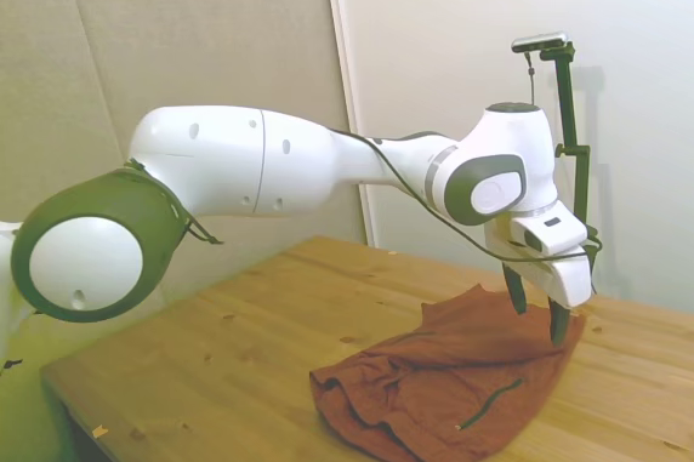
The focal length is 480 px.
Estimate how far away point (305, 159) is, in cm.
44.1
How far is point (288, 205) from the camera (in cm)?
45.1
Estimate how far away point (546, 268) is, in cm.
62.5
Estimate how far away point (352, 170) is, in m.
0.592
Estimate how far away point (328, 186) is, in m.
0.467
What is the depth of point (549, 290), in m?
0.632
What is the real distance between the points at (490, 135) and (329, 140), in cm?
20.7
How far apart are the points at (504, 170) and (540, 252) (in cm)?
12.4
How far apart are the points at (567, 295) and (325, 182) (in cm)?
33.9
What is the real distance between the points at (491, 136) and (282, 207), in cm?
26.4
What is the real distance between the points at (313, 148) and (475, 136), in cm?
21.9
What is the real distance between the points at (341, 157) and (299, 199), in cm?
6.8
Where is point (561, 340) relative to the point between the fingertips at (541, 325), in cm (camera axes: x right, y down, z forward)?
1.3, 0.7, -4.6
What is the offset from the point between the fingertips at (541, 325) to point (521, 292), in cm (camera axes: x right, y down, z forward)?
-2.5, -4.5, 2.2
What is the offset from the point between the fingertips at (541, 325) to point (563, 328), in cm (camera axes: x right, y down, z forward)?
1.2, -1.4, -5.7
